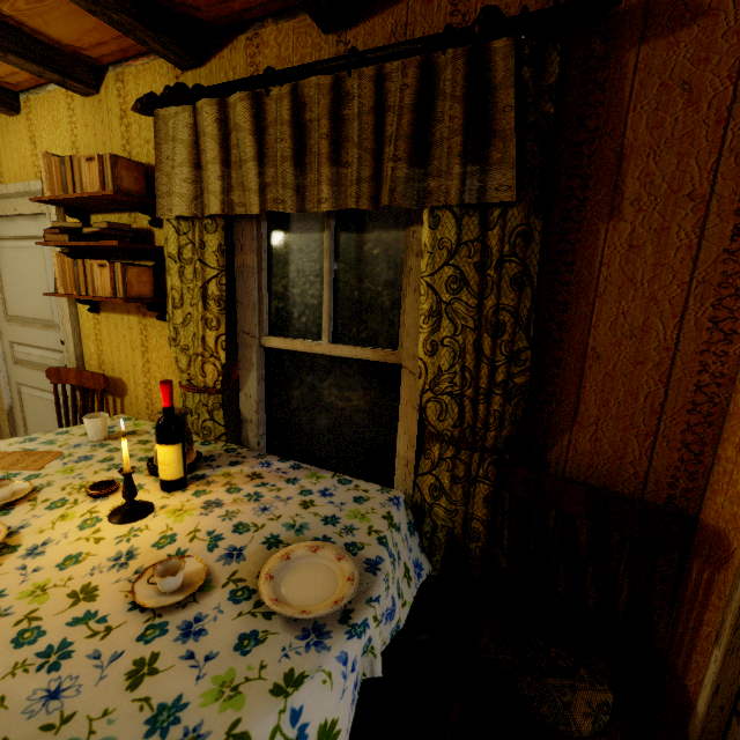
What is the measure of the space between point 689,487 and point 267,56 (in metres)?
2.50

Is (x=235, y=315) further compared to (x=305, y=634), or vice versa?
(x=235, y=315)

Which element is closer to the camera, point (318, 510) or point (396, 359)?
point (318, 510)

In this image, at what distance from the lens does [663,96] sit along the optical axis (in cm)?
117

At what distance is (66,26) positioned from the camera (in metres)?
1.79

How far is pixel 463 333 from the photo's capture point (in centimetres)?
142

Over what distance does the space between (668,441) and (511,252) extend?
2.92 ft

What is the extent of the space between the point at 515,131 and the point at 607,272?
58cm

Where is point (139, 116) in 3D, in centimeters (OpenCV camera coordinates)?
(-130, -143, 209)

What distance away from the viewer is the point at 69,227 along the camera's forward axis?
2.21m

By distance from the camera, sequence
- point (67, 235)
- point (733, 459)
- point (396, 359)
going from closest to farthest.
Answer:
point (733, 459), point (396, 359), point (67, 235)

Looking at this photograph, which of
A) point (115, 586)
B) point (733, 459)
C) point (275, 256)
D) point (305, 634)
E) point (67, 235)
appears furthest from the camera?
point (67, 235)

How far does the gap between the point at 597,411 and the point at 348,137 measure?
140 cm

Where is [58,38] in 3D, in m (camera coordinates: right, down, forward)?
(-1.59, -1.69, 1.89)

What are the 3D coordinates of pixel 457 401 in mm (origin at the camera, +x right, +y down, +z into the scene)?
(346, 126, 1467)

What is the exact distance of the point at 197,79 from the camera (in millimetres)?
1883

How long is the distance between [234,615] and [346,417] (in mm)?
1068

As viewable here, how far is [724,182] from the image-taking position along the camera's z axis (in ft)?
3.78

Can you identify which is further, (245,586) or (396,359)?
(396,359)

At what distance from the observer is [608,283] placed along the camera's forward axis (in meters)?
1.33

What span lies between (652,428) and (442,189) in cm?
115

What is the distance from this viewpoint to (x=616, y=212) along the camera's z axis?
1.28 m

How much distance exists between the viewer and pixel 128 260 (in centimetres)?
234
